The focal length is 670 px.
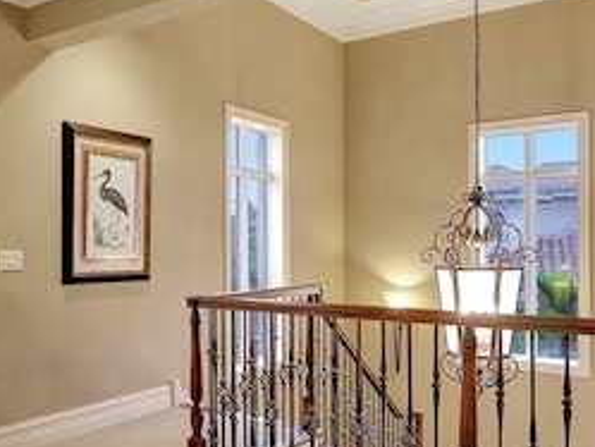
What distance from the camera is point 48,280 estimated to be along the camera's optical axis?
3809 millimetres

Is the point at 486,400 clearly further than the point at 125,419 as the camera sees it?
Yes

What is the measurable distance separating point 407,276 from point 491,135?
1.46 metres

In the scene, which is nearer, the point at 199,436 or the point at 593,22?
the point at 199,436

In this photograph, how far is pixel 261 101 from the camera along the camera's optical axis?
568 cm

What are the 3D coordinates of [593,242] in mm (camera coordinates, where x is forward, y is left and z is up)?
(5663, -2333, -164)

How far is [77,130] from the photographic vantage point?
398 cm

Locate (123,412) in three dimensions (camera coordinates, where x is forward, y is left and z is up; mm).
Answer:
(4237, 1160, -1247)

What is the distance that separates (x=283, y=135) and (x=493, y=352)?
354 cm

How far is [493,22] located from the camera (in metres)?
6.13

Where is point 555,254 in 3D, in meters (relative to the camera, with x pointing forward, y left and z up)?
(5.94, -2.14, -0.27)

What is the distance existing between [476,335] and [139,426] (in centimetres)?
235

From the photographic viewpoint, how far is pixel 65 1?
3.62m

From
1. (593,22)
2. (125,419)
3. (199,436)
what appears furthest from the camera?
(593,22)

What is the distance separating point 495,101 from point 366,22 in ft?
4.89

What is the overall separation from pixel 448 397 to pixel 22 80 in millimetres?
4508

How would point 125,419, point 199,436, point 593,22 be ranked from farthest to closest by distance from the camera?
point 593,22
point 125,419
point 199,436

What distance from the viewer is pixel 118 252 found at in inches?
167

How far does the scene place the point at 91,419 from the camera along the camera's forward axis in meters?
4.01

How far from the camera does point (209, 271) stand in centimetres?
506

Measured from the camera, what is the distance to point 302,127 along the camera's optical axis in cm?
619

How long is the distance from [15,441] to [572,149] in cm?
484

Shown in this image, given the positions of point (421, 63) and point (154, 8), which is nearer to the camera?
point (154, 8)
